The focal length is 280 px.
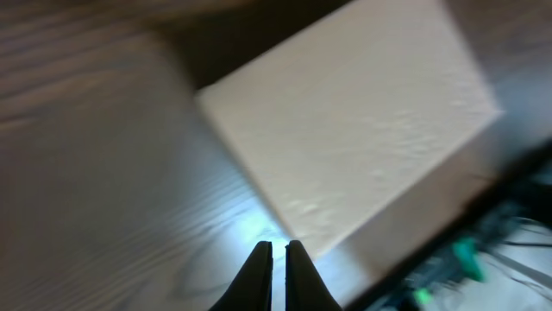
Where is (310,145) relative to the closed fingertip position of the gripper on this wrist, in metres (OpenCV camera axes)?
(0.025, -0.042, 0.114)

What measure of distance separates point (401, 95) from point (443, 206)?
265 millimetres

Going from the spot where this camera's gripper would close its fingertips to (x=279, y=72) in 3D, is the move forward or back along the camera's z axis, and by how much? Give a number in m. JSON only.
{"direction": "forward", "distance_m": 0.099}

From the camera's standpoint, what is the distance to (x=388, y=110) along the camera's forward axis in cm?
22.5

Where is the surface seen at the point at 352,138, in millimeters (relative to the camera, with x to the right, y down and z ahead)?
(58, -14, 219)

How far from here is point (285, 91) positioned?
19.7cm

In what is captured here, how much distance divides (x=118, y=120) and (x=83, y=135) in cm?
3.2

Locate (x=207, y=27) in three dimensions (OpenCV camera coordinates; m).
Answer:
(-0.067, -0.122, 0.265)

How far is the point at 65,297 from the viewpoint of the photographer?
0.27 metres

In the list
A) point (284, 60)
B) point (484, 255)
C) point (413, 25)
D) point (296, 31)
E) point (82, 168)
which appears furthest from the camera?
point (484, 255)

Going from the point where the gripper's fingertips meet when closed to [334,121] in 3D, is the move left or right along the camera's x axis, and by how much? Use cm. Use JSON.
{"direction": "right", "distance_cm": 4.4}

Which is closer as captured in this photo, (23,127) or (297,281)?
(297,281)

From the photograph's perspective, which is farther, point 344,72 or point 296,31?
point 296,31

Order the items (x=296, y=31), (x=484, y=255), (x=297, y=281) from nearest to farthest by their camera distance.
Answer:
(x=297, y=281) → (x=296, y=31) → (x=484, y=255)

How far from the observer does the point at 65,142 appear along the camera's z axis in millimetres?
243

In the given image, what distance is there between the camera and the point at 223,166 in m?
0.29

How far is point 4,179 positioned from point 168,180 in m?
0.13

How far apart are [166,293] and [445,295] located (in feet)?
1.28

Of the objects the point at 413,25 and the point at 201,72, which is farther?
the point at 201,72

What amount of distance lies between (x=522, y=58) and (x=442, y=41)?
0.962ft

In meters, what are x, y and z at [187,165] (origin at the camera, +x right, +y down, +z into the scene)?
(-0.091, 0.009, 0.281)

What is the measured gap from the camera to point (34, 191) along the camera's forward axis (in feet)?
0.80

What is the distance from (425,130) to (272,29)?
0.18m

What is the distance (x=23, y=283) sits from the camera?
0.828ft

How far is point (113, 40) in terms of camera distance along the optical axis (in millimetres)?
241

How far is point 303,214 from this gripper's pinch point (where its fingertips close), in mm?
123

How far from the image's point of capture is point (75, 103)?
24.1 cm
